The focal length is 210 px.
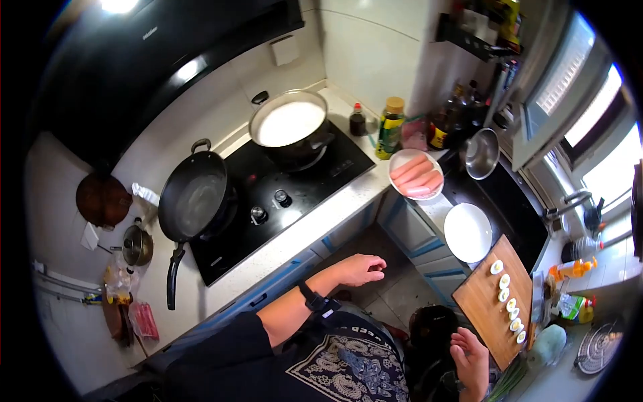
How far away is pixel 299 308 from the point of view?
0.381 meters

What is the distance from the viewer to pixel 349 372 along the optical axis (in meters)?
0.227

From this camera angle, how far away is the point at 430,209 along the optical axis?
63.1cm

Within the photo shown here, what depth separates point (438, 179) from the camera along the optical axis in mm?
638

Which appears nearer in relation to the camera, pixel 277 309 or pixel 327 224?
pixel 277 309

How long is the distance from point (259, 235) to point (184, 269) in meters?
0.354

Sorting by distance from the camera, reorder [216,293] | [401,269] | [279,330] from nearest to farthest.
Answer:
[279,330] < [216,293] < [401,269]

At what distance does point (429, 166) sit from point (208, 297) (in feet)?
2.995

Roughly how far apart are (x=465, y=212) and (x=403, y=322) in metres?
0.916

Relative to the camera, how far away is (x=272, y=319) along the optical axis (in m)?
0.331

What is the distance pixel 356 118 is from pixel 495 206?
80.9 cm

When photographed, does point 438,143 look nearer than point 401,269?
Yes

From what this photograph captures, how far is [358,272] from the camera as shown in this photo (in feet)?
1.392

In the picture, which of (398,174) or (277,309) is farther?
(398,174)

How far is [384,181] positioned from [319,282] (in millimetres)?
426

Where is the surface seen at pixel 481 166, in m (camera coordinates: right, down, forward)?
(0.553, -0.162, 0.605)

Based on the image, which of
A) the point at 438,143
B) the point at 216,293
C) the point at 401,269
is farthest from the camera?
the point at 401,269

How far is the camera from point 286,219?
2.180 ft

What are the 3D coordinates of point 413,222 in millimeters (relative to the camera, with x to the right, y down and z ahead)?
(348, 51, 840)

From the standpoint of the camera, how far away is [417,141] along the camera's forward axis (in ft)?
2.172

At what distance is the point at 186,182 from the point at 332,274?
646 millimetres

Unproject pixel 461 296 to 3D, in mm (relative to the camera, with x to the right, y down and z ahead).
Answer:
(395, 266, 501)

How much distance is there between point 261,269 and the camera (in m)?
0.612
